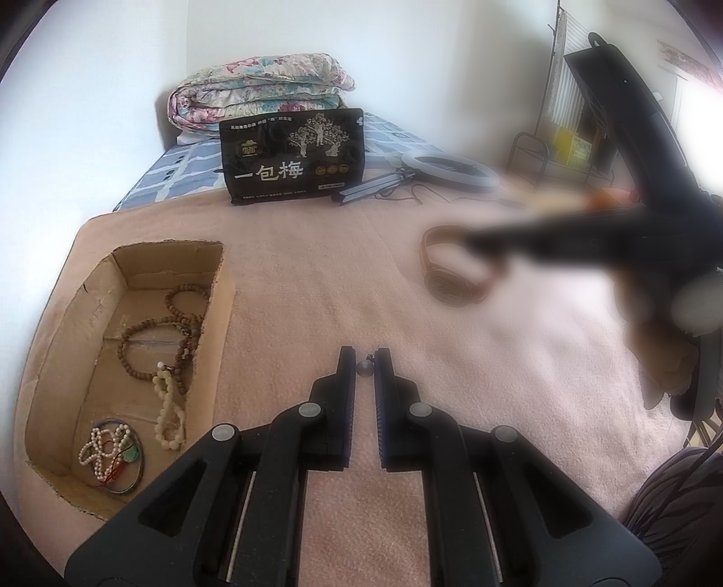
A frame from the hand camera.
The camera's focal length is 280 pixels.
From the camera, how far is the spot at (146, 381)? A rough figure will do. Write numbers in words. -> Seven inches.
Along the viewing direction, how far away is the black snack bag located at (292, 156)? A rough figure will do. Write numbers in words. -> Sixteen inches.
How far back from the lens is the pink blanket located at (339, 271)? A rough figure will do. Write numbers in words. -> Thirteen inches.
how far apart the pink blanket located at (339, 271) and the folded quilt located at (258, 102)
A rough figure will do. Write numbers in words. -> Thirty-seven inches.
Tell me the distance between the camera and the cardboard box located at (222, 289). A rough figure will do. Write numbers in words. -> Nine inches.
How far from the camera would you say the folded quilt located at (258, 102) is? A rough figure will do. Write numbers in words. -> Thirty-three inches.
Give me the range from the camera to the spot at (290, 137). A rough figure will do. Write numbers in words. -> Fifteen inches.
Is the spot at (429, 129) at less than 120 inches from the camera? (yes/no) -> Yes.
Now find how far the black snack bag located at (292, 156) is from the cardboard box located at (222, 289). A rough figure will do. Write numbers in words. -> Eleven inches.
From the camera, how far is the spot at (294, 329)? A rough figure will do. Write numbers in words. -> Ten inches.
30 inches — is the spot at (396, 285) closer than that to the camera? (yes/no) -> Yes.
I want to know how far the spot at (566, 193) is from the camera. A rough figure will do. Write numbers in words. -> Seventy-one inches.
